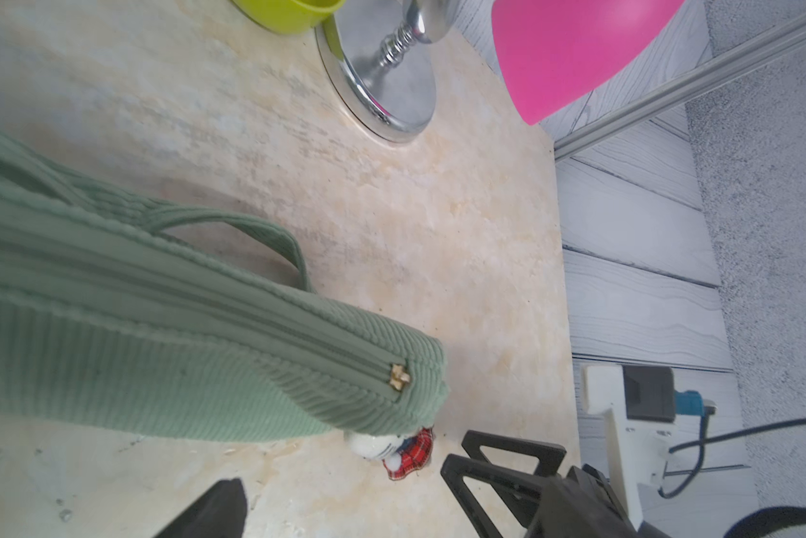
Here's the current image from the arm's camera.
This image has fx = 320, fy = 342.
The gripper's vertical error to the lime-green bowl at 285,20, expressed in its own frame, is 15.5 centimetres up.
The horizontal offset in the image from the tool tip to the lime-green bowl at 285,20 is 7.2 centimetres to the left.
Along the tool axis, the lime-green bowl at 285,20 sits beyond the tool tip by 23.9 centimetres.
